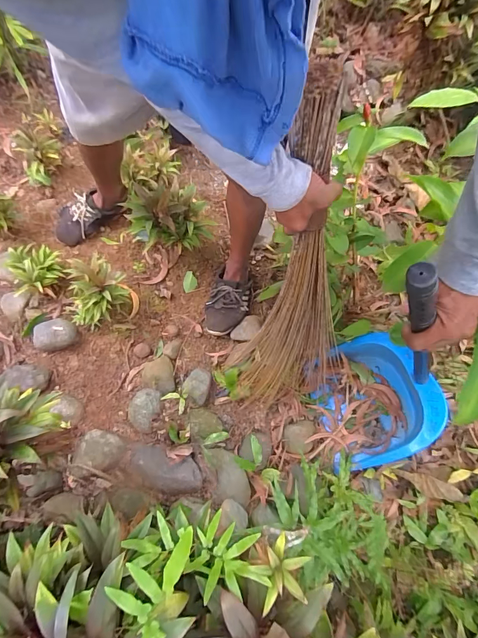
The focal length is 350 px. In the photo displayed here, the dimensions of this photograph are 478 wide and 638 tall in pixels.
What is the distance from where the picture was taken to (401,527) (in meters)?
0.853

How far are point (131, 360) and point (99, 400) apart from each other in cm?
12.6

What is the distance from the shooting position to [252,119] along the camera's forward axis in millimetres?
223

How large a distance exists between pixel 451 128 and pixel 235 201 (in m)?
0.973

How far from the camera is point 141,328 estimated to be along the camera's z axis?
98.0cm

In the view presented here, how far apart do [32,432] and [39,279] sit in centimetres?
55.0

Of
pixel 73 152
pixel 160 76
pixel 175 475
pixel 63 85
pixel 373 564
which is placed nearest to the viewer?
pixel 160 76

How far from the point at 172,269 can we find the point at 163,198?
23.6 cm

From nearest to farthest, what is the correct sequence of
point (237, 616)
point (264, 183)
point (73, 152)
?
point (237, 616)
point (264, 183)
point (73, 152)

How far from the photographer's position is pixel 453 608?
0.755 metres

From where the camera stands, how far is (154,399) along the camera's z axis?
0.869 m

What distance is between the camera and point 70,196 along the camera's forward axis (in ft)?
3.658

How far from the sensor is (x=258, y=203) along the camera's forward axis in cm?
72.7

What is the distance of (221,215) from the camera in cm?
110.4

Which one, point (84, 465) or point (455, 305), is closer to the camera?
point (455, 305)

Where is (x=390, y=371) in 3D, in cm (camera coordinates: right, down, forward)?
(38.8, 13.5, 88.8)

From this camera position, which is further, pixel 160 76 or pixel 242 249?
pixel 242 249

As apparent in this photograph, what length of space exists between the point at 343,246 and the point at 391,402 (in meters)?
0.439

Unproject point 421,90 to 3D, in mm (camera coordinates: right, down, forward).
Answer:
(548, -682, 1061)

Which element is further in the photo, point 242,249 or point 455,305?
point 242,249

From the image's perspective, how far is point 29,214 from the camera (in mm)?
1099

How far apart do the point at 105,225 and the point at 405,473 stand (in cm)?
106.8

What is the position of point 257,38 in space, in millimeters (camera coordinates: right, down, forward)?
(9, -135, 173)
